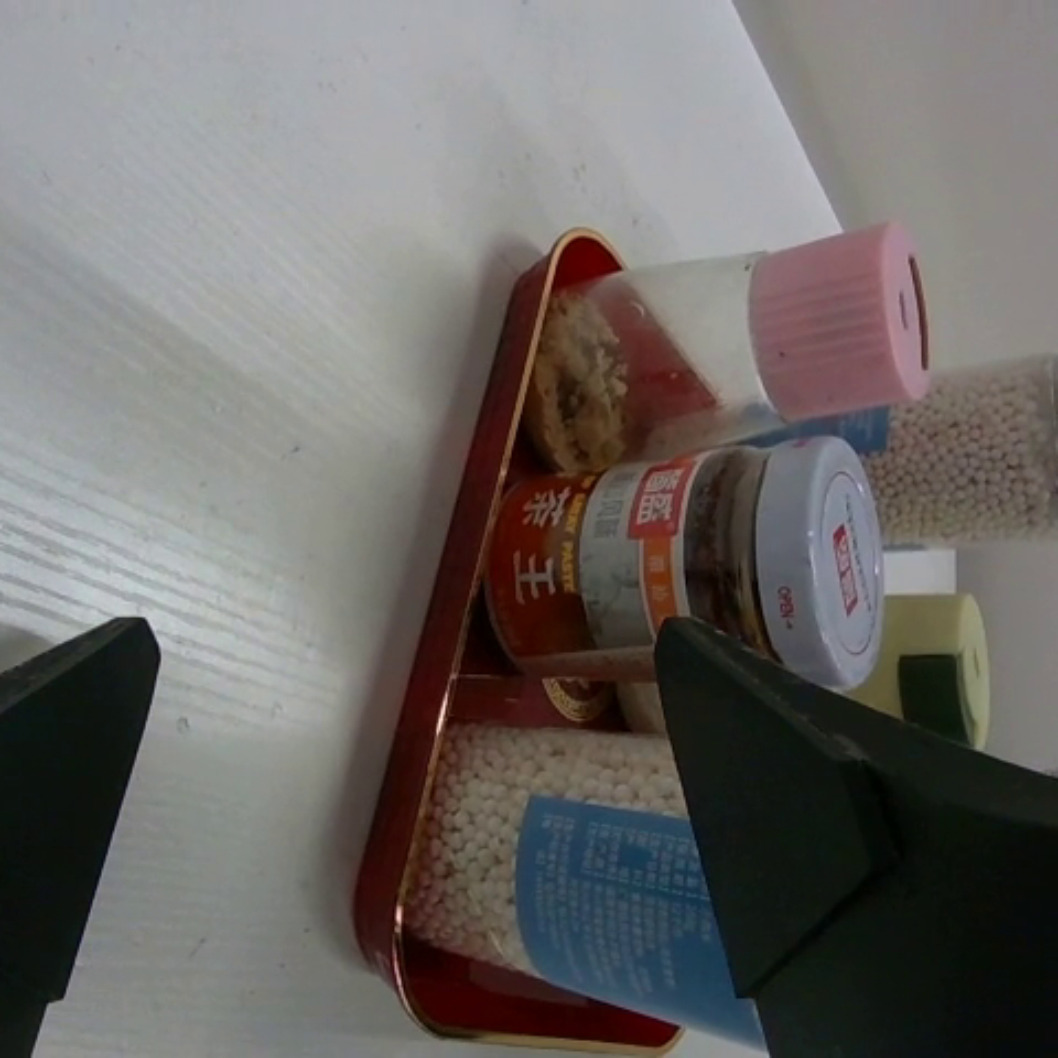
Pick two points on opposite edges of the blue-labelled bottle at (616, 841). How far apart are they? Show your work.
True size ≈ 5.7 cm
Edges: (575, 990), (645, 737)
Size in pixels = sqrt((645 - 575)^2 + (990 - 737)^2) = 263 px
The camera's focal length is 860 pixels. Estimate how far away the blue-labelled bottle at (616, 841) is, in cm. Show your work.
Depth = focal length * true size / size in pixels = 860 * 5.7 / 263 = 18.6 cm
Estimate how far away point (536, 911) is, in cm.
18.4
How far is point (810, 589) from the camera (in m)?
0.192
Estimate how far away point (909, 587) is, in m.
0.670
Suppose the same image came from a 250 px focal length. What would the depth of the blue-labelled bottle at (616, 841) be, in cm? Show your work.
Depth = focal length * true size / size in pixels = 250 * 5.7 / 263 = 5.4 cm
